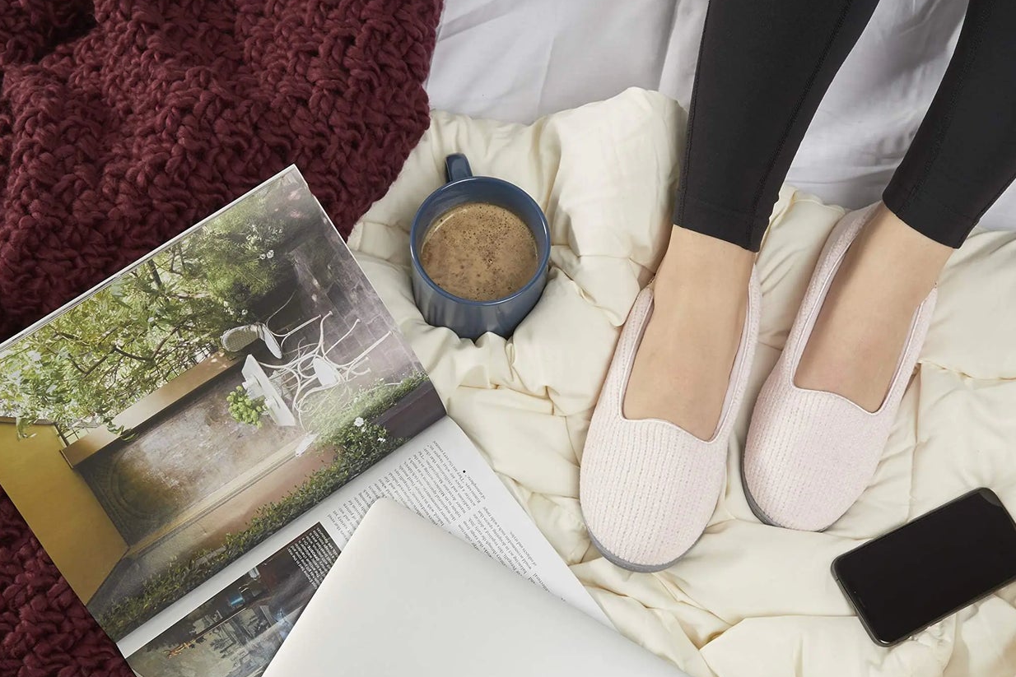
check: width of the pink chenille slipper at 817,421 < 5.3 inches?
(a) No
(b) Yes
b
How broad is the blue ceramic mug?
(a) 4.0 inches
(b) 8.4 inches
a
The blue ceramic mug is how far from the camera?
(a) 17.1 inches
(b) 35.1 inches
b
So how far away from us is the pink chenille slipper at 817,421 in this picture?
(a) 67.4 inches
(b) 35.5 inches
b
depth of the black smartphone
(a) 8.9 inches
(b) 35.2 inches
(c) 70.3 inches
(d) 17.7 inches
b
